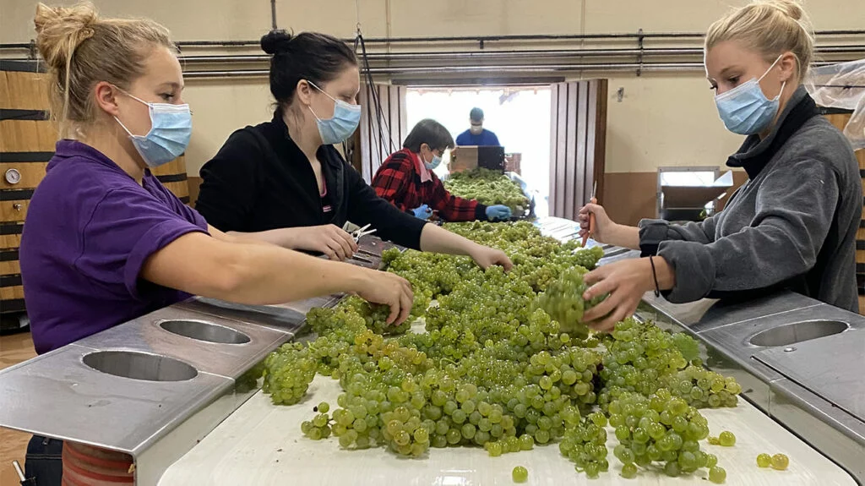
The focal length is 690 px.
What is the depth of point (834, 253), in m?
1.09
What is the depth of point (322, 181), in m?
1.60
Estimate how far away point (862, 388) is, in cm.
77.0
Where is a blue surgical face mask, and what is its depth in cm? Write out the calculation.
Position in the image: (748, 106)
Opposite edges: (724, 124), (786, 81)
Size in pixels = sqrt((786 - 724)^2 + (124 - 81)^2) = 75 px
True size ≈ 12.6 cm
Distance = focal length * true size / size in pixels = 690 * 12.6 / 75 = 115.9 cm
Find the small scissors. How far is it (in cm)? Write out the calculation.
Position in the image: (590, 215)
Opposite edges: (584, 247), (596, 181)
Size in pixels = sqrt((596 - 584)^2 + (247 - 181)^2) = 67 px
True size ≈ 14.8 cm
Distance = focal length * true size / size in pixels = 690 * 14.8 / 67 = 152.4 cm
